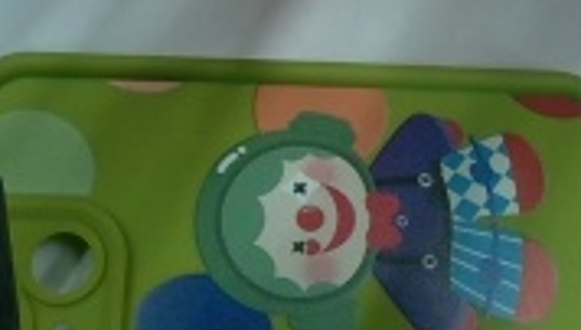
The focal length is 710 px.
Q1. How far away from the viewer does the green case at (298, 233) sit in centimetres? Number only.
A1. 15.1

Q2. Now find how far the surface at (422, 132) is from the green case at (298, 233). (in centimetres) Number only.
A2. 3.7

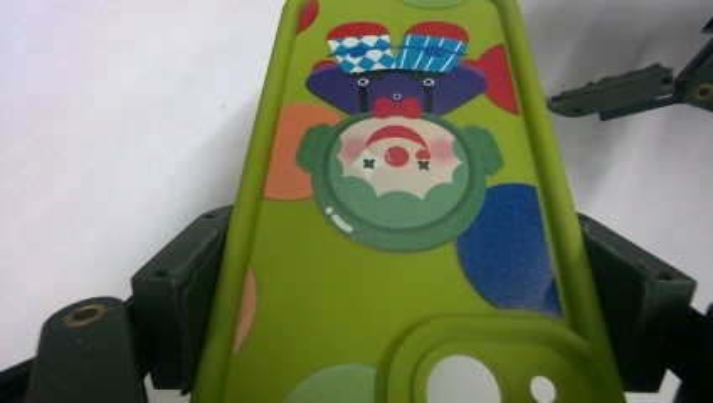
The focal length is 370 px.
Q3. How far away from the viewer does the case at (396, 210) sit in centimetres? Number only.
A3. 7.4

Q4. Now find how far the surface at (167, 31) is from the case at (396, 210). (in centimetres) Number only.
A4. 19.9

